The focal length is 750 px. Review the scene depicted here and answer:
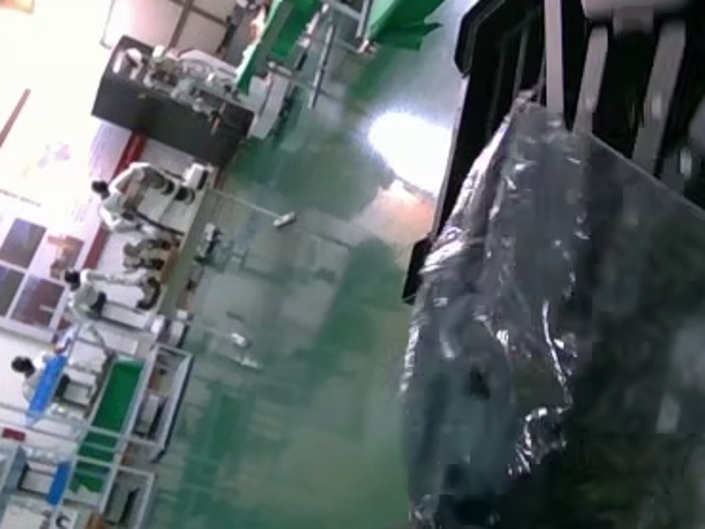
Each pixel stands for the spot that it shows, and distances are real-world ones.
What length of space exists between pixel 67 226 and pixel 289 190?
307.4cm

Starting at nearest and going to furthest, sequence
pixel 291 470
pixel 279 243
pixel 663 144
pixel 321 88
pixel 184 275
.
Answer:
pixel 663 144, pixel 291 470, pixel 279 243, pixel 321 88, pixel 184 275

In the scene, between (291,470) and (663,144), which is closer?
(663,144)

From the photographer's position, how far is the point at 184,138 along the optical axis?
7.865m

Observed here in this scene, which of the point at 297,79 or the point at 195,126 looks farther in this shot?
the point at 195,126

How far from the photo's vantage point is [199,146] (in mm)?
7872

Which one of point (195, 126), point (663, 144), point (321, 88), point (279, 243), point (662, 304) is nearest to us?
point (662, 304)

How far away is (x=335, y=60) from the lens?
6.088 m

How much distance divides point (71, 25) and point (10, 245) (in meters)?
2.485

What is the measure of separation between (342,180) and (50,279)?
4.187m

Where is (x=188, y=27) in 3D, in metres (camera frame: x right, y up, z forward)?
(-1.797, 2.613, 8.316)

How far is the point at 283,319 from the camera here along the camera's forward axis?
453.6 centimetres

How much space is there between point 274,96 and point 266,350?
9.889ft

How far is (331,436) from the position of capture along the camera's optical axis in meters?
3.220

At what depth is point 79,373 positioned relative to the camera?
21.211ft

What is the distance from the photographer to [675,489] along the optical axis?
0.158 metres

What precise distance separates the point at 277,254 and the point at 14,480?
2493mm

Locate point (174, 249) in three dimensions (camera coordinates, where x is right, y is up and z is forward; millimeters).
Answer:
(-1639, 148, 7102)

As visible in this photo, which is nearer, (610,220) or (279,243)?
(610,220)

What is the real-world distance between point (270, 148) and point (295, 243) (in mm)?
2307

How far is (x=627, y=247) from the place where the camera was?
15.6 centimetres

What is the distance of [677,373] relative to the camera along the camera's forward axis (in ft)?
0.513

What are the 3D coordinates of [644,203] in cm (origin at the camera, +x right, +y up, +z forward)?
(6.3, 1.3, 15.6)
